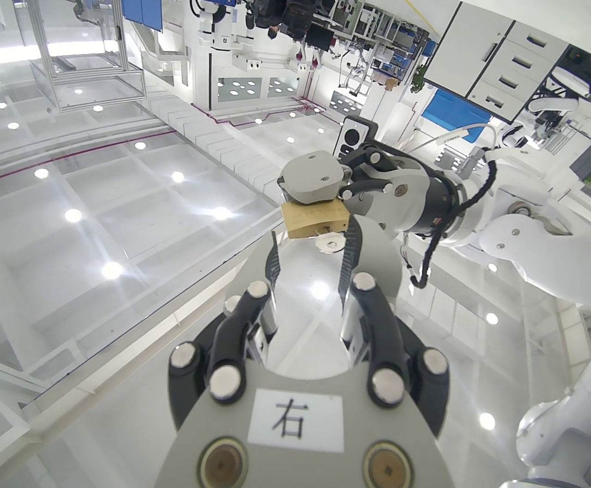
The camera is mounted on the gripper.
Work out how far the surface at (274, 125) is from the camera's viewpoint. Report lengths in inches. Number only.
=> 258.8
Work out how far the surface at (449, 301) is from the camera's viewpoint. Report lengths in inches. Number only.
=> 148.3
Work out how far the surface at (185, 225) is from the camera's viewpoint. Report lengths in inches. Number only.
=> 171.8
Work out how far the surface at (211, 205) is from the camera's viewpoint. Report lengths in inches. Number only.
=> 186.0
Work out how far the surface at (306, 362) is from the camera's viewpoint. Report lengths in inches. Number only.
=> 138.4
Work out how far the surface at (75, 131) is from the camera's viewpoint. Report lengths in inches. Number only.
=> 201.8
